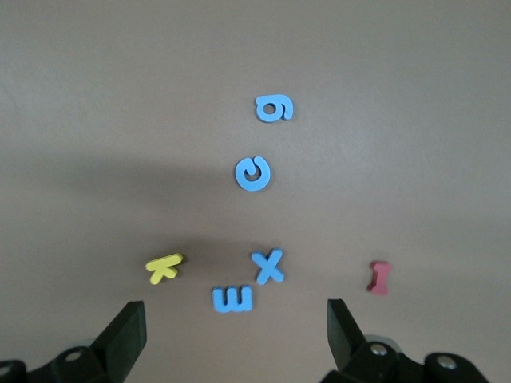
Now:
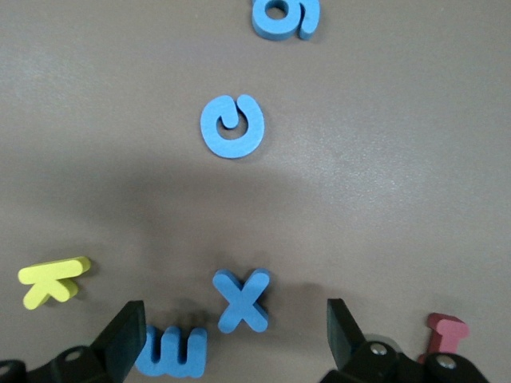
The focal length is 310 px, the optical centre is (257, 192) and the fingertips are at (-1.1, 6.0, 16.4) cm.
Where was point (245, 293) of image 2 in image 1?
[270, 262]
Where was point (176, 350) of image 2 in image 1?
[235, 297]
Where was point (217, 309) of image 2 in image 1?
[255, 273]
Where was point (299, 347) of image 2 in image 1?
[303, 287]
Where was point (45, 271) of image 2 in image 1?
[160, 263]
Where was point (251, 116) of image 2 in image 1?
[262, 167]
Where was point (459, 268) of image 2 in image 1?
[385, 234]
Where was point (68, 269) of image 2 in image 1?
[172, 260]
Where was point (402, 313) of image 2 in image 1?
[356, 263]
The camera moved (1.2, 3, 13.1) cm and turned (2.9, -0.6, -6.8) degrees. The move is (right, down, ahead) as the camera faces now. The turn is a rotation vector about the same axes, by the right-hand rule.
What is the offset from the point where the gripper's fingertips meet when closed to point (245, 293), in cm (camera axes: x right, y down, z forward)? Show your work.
Same point in image 1: (270, 262)
Lens distortion: small
Without the rotation = (270, 262) rotated by (-2.9, 0.6, 6.8) degrees = (264, 280)
Shift in x = 264 - 245 = 19 px
Pixels from centre = 264 - 257 = 7 px
Depth = (focal length * move right - pixels from centre * move ahead) / shift = (310 * 1.2 - 7 * 13.1) / 19 = (372 - 91.7) / 19 = 280.3 / 19 = 14.8 cm
Right of the camera = (x - centre x) * depth / focal length = (245 - 257) * 14.8 / 310 = -0.6 cm
Down from the camera = (y - centre y) * depth / focal length = (293 - 192) * 14.8 / 310 = 4.8 cm
From the fingertips = (right, down, depth) - fingertips = (-0.6, 4.8, 14.8) - (-1.1, 6.0, 16.4) = (0.5, -1.2, -1.6) cm
Between the fingers? maybe
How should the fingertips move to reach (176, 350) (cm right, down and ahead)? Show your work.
Same point in image 1: (235, 297)
Lens distortion: small
Without the rotation = (235, 297) rotated by (-2.9, 0.6, 6.8) degrees = (224, 311)
Shift in x = 224 - 176 = 48 px
Pixels from centre = 224 - 257 = -33 px
Depth = (focal length * move right - pixels from centre * move ahead) / shift = (310 * 1.2 - (-33) * 13.1) / 48 = (372 - (-432.3)) / 48 = 804.3 / 48 = 16.8 cm
Right of the camera = (x - centre x) * depth / focal length = (176 - 257) * 16.8 / 310 = -4.4 cm
Down from the camera = (y - centre y) * depth / focal length = (350 - 192) * 16.8 / 310 = 8.6 cm
From the fingertips = (right, down, depth) - fingertips = (-4.4, 8.6, 16.8) - (-1.1, 6.0, 16.4) = (-3.3, 2.6, 0.4) cm
Between the fingers? no
